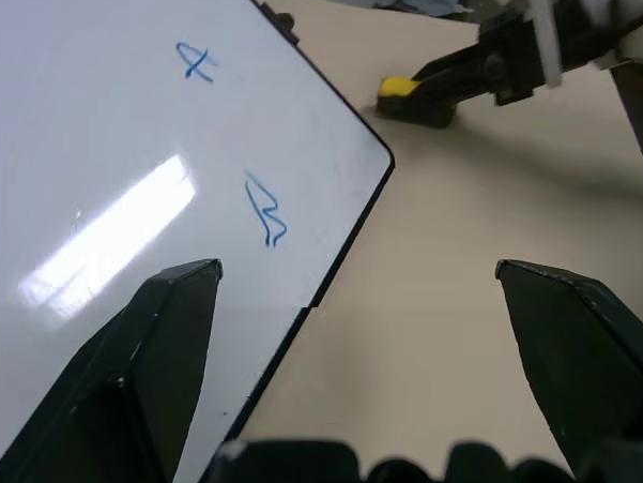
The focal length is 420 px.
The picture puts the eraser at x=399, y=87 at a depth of 342 mm.
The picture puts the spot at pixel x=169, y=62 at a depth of 208 mm.
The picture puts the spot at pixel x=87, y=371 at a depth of 61 mm.
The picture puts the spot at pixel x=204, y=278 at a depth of 94 mm.
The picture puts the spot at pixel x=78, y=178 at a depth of 160 mm.
